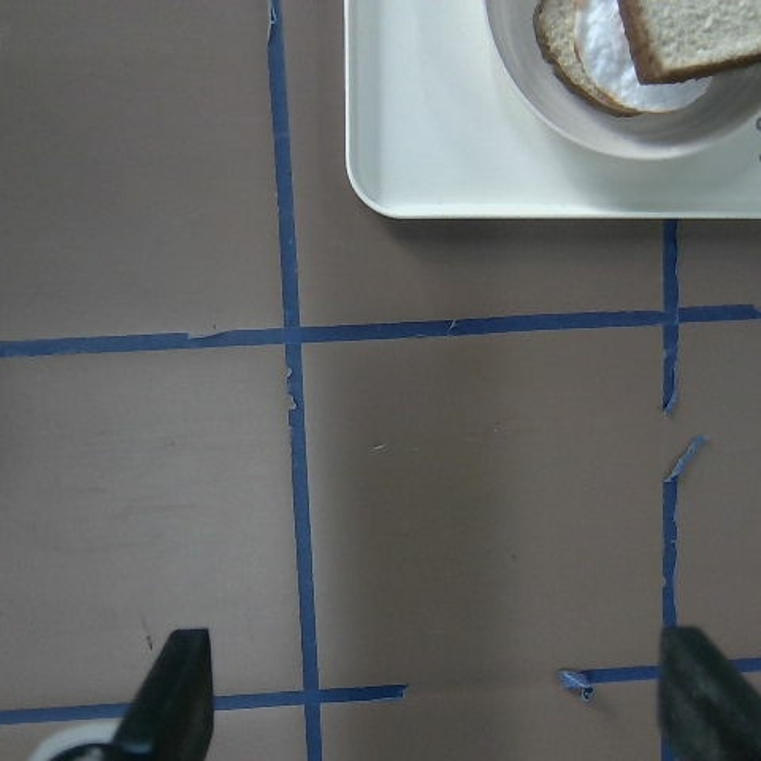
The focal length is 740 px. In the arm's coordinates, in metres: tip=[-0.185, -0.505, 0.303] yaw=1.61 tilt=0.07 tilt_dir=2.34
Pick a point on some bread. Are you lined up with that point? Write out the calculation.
Bread: pixel (715, 27)
Where the gripper would land: (369, 443)
Error right in the picture ≈ 0.192 m
Error up in the picture ≈ 0.234 m
Picture right, in the arm's axes = (cos(yaw), sin(yaw)) = (cos(1.61), sin(1.61)) = (-0.039, 0.999)
Picture up, in the arm's axes = (-sin(yaw), cos(yaw)) = (-0.999, -0.039)
Move = error right × picture right + error up × picture up = 0.192 × (-0.039, 0.999) + 0.234 × (-0.999, -0.039) = (-0.241, 0.183) m
New position = tip + move = (-0.185, -0.505) + (-0.241, 0.183) = (-0.426, -0.322) m
Distance to move = √((-0.241)² + 0.183²) = 0.303 m
Lined up (within 0.02 m)? 0.303 ≥ 0.02, so no
